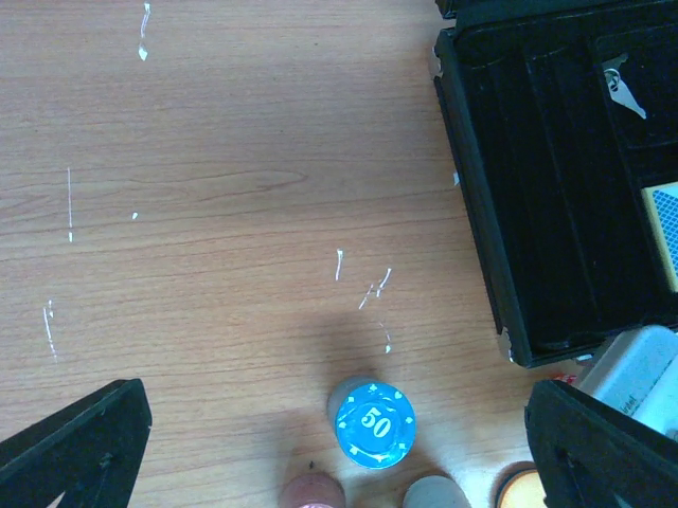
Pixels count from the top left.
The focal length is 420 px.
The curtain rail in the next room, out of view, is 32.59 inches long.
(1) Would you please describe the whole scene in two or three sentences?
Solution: A wood-grain surface is seen from above, with a black open case at the upper right holding a small metal piece and an item with a blue pattern. Near the bottom is a stack topped by a blue poker chip marked 50, with reddish, grey and orange round items partly in view along the lower edge. Two dark gripper fingers reach in from the lower left and lower right.
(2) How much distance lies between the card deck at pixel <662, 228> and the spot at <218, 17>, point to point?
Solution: Roughly 310 millimetres
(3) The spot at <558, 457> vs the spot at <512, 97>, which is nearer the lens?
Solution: The spot at <558, 457>
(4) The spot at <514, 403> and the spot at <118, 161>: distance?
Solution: Roughly 289 millimetres
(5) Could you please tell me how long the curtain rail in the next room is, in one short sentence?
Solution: The curtain rail is 32.59 inches long.
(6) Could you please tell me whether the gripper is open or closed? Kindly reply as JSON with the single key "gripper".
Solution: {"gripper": "open"}
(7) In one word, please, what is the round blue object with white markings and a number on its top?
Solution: Chip
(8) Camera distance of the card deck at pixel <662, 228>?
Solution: Roughly 246 millimetres
